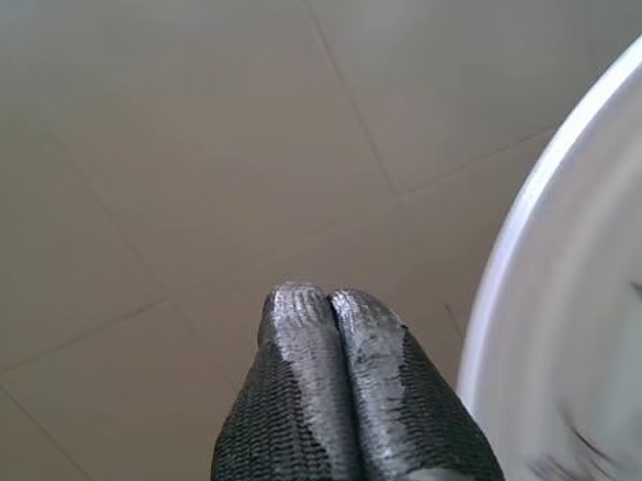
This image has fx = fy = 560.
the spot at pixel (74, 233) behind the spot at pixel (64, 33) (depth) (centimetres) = 7.8
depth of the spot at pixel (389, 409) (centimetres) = 6.4
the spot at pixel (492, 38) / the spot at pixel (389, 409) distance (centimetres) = 32.7
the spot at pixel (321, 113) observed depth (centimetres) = 36.9
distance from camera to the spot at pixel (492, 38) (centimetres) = 34.2
